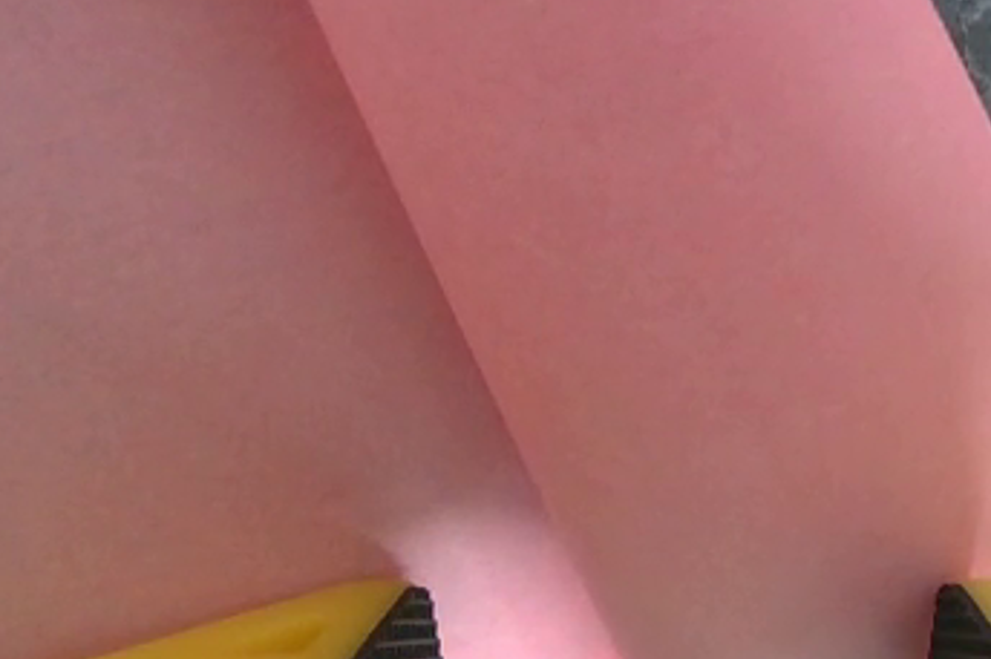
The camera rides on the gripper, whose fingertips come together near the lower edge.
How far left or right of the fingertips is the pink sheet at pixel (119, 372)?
For the pink sheet at pixel (119, 372): 3.7 centimetres to the left.
